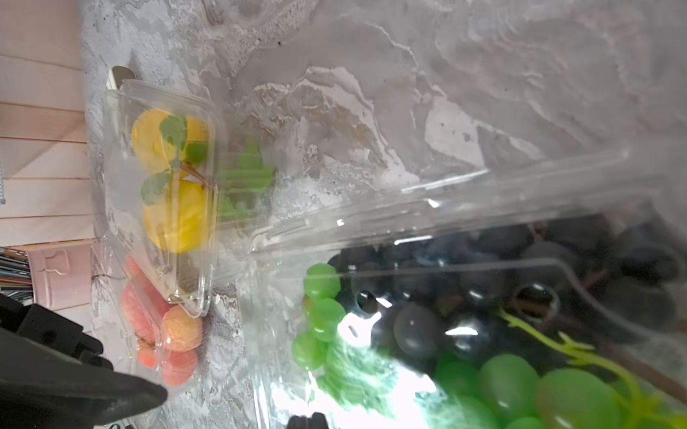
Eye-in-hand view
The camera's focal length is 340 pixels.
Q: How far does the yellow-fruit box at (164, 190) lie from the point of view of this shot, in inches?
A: about 9 inches
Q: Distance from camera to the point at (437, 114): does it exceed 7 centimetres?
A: yes
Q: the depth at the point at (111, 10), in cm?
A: about 44 centimetres
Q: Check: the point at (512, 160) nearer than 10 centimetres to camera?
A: no
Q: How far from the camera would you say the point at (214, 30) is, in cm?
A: about 28 centimetres
